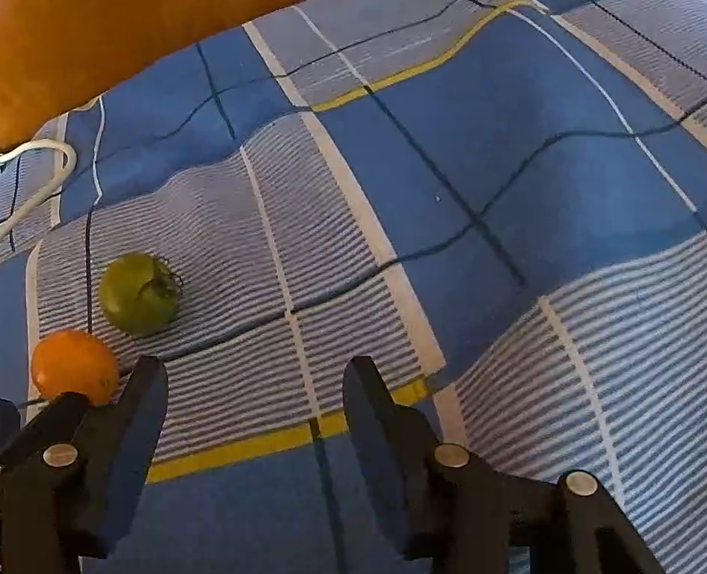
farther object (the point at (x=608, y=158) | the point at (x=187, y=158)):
the point at (x=187, y=158)
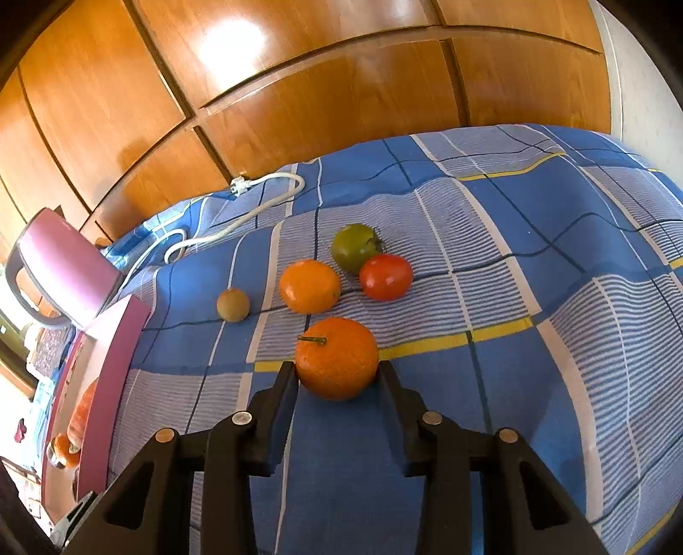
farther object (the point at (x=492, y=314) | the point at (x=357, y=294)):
the point at (x=357, y=294)
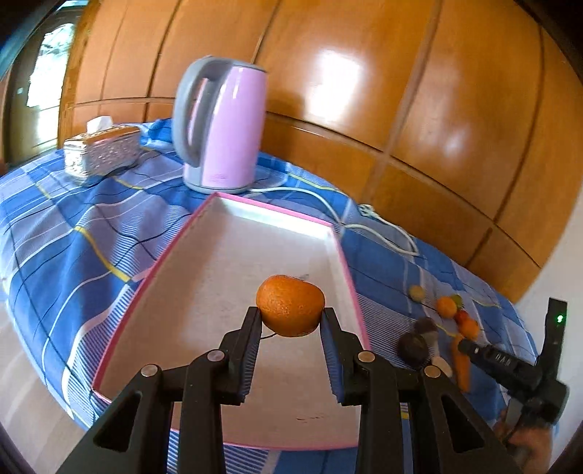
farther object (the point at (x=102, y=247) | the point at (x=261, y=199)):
the point at (x=261, y=199)
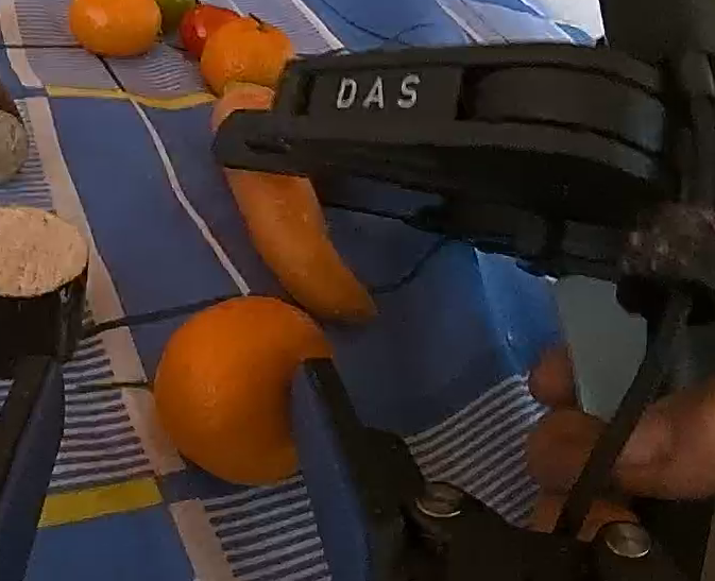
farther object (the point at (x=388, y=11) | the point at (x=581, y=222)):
the point at (x=388, y=11)
